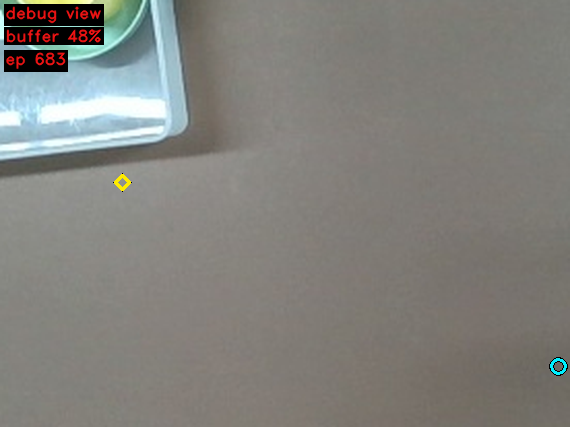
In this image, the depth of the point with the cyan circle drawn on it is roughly 0.635 m.
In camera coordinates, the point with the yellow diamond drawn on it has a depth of 0.664 m.
